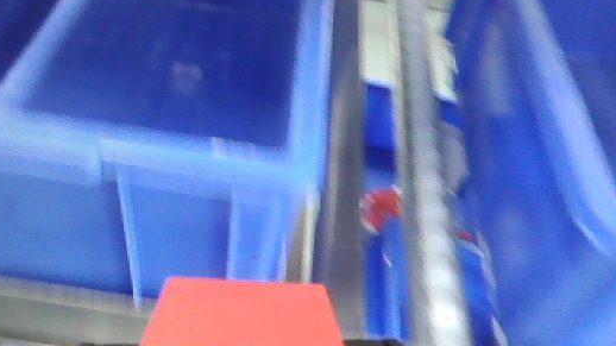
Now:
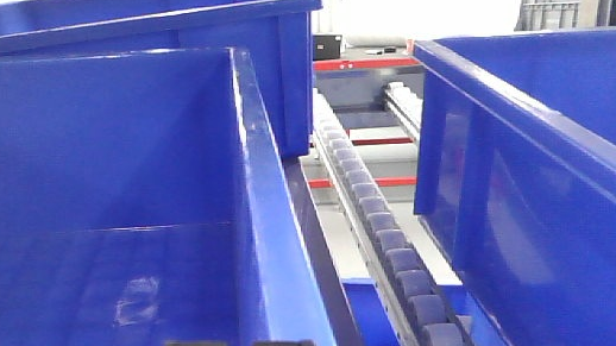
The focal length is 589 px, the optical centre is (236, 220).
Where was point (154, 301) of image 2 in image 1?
[226, 70]
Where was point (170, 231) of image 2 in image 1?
[245, 15]
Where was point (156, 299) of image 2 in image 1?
[227, 68]
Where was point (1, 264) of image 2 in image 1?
[116, 18]
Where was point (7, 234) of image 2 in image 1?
out of view
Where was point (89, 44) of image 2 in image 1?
out of view
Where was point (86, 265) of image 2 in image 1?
[179, 32]
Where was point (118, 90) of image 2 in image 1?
out of view
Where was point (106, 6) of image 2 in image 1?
out of view
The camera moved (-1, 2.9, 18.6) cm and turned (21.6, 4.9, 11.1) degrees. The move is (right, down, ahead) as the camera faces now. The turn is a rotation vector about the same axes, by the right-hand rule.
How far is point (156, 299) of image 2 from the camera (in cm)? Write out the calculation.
Same point in image 1: (227, 68)
Lens distortion: small
With the camera's turn undone = (227, 68) rotated by (-21.6, -4.9, -11.1) degrees = (170, 302)
Parallax in x = 170 - 156 = 14 px
Pixels from centre = 170 - 236 = -66 px
Depth = (focal length × move right - pixels from centre × move ahead) / parallax = (589 × (-1) - (-66) × 18.6) / 14 = (-589 - (-1227.6)) / 14 = 638.6 / 14 = 45.6 cm
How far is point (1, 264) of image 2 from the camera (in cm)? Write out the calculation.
Same point in image 1: (116, 18)
Lens distortion: small
With the camera's turn undone = (116, 18) rotated by (-21.6, -4.9, -11.1) degrees = (54, 275)
Parallax in x = 54 - 1 = 53 px
Pixels from centre = 54 - 236 = -182 px
Depth = (focal length × move right - pixels from centre × move ahead) / parallax = (589 × (-1) - (-182) × 18.6) / 53 = (-589 - (-3385.2)) / 53 = 2796.2 / 53 = 52.8 cm
